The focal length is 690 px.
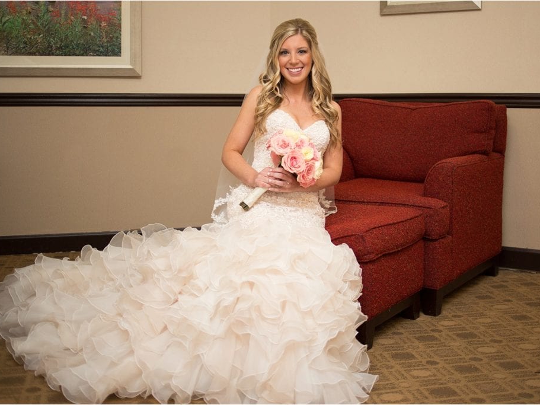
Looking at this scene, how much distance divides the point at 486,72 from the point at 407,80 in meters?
0.60

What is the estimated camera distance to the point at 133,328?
2.83 m

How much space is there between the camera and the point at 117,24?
5.18m

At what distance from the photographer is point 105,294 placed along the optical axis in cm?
320

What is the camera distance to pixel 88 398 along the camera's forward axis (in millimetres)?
2684

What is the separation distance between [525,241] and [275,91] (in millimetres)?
2449

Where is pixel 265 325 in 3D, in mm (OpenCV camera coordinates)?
(-17, 496, 2764)

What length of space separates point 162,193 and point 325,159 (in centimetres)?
217

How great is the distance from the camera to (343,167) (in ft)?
16.2

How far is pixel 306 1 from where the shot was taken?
222 inches

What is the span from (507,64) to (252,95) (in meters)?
2.22

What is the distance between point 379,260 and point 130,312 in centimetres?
128

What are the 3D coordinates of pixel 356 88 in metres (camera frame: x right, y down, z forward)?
(0.69, -0.92, 5.52)

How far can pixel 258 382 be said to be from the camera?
268 cm

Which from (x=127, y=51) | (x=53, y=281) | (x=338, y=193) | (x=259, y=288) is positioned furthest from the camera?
(x=127, y=51)

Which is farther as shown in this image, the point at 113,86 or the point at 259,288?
the point at 113,86

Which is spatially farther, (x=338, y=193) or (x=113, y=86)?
(x=113, y=86)

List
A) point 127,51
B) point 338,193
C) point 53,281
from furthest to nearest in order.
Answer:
point 127,51 → point 338,193 → point 53,281

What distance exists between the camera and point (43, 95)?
5070 mm

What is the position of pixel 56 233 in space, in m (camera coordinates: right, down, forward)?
(-1.65, 0.24, 5.26)

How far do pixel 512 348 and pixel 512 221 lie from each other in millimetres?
1739

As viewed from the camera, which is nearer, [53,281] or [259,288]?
[259,288]

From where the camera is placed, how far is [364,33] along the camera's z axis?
5.43 m
